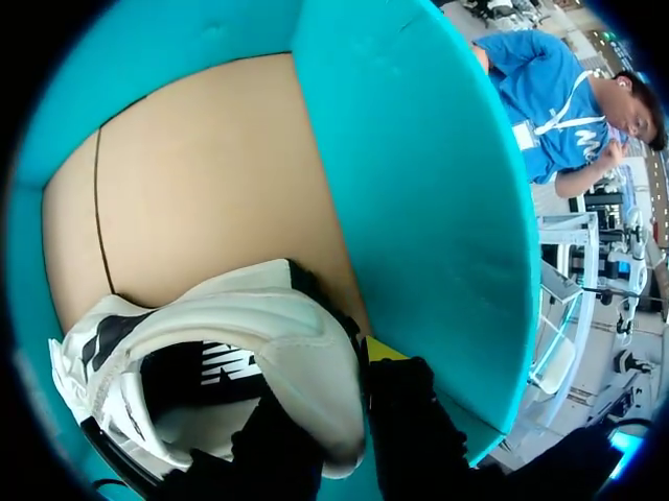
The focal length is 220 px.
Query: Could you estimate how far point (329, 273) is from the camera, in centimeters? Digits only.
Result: 16.5
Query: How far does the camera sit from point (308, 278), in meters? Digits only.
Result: 0.153
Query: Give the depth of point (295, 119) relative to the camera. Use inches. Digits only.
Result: 5.7
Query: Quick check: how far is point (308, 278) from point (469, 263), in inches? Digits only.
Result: 4.4
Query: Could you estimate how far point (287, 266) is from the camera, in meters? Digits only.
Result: 0.137
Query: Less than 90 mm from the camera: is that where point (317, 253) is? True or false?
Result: false
